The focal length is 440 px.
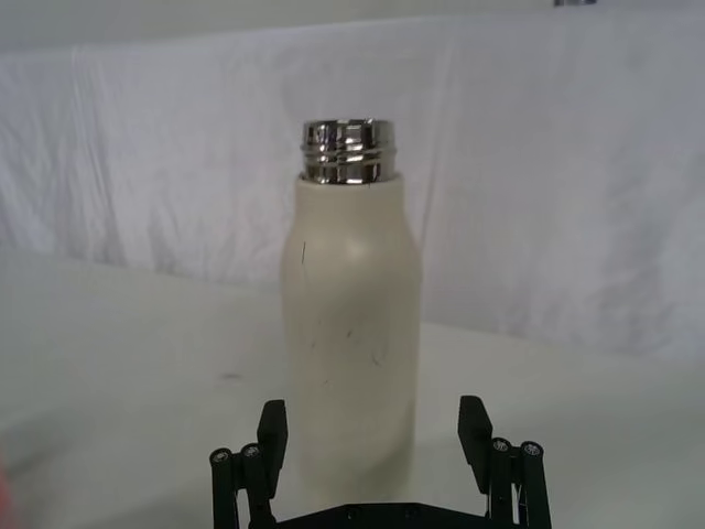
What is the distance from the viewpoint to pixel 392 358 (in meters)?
0.19

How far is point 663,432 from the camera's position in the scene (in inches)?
12.71

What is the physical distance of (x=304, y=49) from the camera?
1.593ft

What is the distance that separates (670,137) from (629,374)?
0.723ft

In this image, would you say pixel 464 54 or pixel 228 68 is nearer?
pixel 464 54

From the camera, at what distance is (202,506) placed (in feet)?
0.88

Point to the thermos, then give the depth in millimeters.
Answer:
(349, 321), 176 millimeters

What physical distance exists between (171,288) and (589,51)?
536mm

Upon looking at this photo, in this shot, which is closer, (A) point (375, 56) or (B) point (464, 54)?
(B) point (464, 54)

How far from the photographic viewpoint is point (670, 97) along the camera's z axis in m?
0.38

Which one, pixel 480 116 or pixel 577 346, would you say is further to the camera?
pixel 577 346

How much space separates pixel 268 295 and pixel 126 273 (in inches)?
8.92

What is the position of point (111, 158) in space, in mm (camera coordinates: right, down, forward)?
(-366, -170, 646)

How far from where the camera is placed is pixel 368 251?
171 mm

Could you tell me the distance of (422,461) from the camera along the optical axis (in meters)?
0.30

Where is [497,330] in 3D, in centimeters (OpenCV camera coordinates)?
(17.2, 7.1, 52.5)

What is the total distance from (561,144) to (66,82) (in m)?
0.67

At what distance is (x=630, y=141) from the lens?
0.41m
